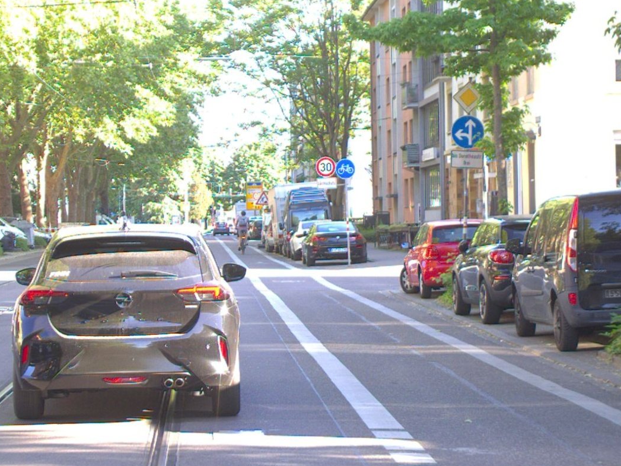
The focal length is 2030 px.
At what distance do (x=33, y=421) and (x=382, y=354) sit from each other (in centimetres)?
851

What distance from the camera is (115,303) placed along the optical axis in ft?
46.8

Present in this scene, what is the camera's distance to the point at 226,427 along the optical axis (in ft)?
47.5

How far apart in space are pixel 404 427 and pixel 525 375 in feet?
18.0

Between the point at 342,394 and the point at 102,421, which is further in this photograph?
the point at 342,394

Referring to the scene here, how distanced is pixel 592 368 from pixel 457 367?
4.71ft

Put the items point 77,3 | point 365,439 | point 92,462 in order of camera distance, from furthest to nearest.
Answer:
point 77,3 → point 365,439 → point 92,462

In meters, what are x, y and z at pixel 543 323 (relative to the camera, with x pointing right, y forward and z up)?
(2.96, 26.03, -1.15)

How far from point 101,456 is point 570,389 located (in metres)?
6.73

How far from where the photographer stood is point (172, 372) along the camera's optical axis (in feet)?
46.6

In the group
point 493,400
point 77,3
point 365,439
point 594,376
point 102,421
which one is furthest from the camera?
point 77,3

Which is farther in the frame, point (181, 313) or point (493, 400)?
point (493, 400)

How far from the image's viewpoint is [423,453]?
43.0 ft

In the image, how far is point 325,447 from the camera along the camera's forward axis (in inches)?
525

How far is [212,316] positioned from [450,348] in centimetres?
955

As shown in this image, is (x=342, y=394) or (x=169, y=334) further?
(x=342, y=394)

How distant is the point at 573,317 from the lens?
23035 millimetres

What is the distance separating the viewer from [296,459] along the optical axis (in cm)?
1271

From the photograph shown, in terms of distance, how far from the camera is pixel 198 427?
14.5 meters

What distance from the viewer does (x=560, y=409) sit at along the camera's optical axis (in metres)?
16.3

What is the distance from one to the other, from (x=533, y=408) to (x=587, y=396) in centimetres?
126

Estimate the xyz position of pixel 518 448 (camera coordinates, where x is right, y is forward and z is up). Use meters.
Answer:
(1.39, 13.61, -1.43)

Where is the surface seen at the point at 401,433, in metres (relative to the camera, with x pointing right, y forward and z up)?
(0.63, 14.26, -1.39)
